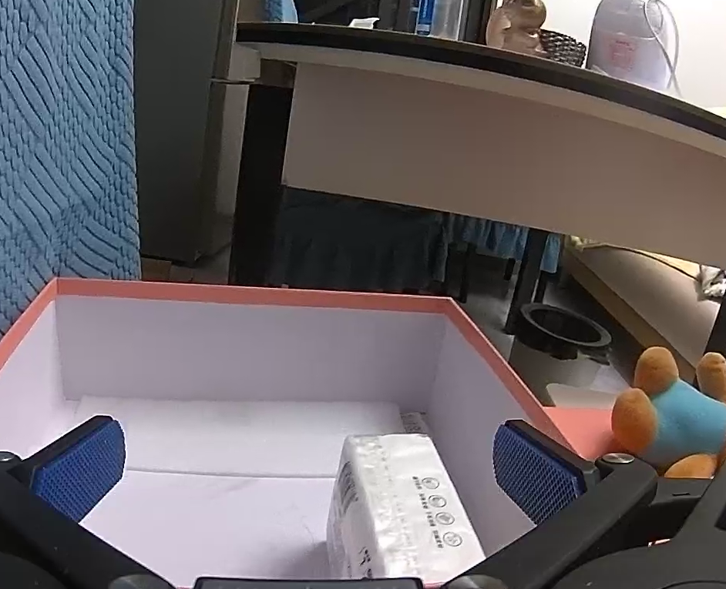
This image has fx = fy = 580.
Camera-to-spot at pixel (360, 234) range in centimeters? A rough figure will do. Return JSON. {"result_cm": 128}
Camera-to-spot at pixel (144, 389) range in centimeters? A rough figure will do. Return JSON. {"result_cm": 46}
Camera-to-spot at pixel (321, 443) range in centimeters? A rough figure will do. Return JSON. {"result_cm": 45}
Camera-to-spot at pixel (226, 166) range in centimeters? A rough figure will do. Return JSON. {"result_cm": 192}
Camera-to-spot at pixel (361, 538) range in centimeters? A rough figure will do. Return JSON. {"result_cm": 26}
